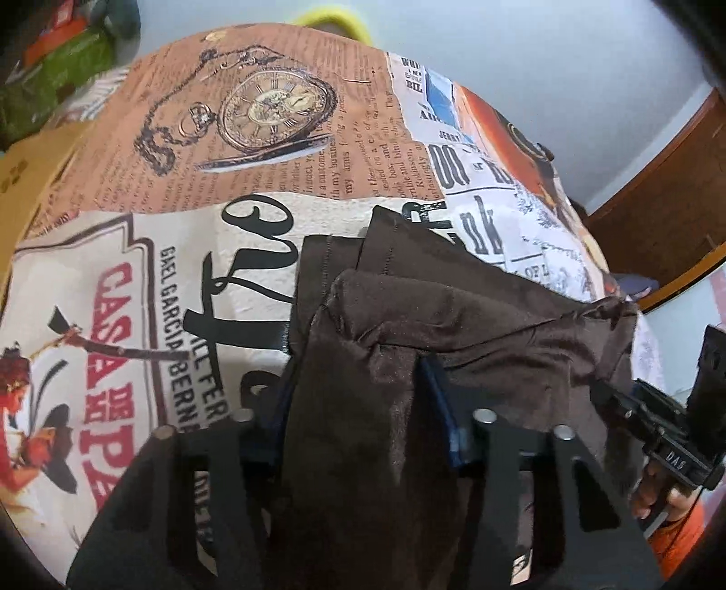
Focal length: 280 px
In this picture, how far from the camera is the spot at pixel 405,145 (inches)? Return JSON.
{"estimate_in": 10.8}

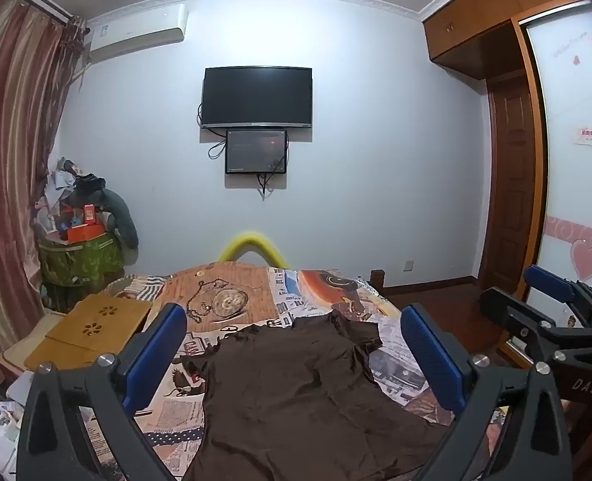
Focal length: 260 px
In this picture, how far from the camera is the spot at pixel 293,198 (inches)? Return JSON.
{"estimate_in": 69.3}

